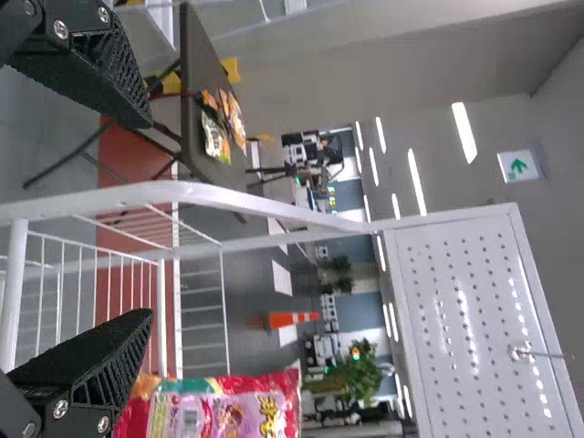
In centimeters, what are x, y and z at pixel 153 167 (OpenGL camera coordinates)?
(-99.3, 34.6, -250.4)

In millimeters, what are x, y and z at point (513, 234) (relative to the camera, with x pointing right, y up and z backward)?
(300, -24, -493)

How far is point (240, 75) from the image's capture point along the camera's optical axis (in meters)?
2.058

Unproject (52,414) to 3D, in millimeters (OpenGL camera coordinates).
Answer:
(-63, -51, -92)

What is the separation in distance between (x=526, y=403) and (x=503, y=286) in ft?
0.475

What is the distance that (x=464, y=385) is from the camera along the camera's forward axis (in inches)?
17.94

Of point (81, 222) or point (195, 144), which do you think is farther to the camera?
point (81, 222)

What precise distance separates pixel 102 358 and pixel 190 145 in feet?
4.028

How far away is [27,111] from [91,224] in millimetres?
597

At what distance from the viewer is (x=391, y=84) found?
2.276 m

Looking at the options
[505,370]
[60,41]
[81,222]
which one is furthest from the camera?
[81,222]

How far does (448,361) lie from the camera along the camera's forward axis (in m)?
0.465

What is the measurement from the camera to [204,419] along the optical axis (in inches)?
16.53

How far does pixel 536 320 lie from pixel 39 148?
1.834 meters

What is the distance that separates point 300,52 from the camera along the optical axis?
76.94 inches

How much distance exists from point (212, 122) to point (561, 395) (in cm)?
129.0

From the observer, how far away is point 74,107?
70.19 inches

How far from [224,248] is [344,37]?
176.1cm

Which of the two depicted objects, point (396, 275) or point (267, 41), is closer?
point (396, 275)

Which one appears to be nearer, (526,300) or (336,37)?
(526,300)

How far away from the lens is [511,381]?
450 mm

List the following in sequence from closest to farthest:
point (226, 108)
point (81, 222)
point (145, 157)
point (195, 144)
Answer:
point (195, 144), point (226, 108), point (81, 222), point (145, 157)

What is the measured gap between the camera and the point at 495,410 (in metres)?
0.445
